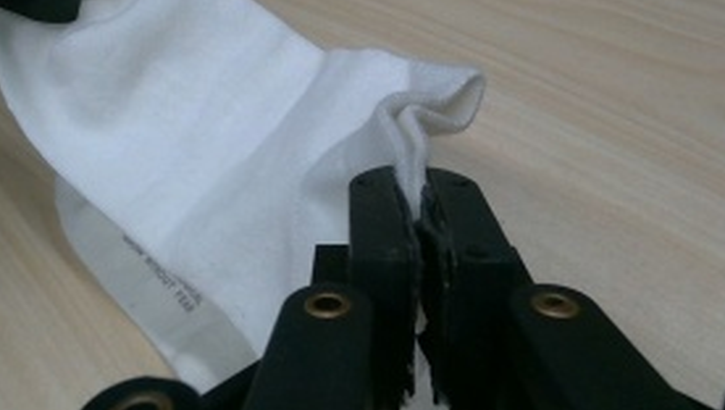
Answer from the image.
A straight line from point (558, 216) to the cloth located at (198, 140) would be 11.7 cm long.
Looking at the cloth located at (198, 140) and point (211, 293), what sits nearer the lens is point (211, 293).
The range from the camera to point (697, 95) is 20.1 cm.
Given point (558, 216) and point (453, 208), the farther one from the lens is point (558, 216).
The scene depth at point (319, 69) is 17.2 cm.
Point (545, 85) has a depth from the camera of 21.4 cm.
The depth of point (72, 227) is 20.6 cm.
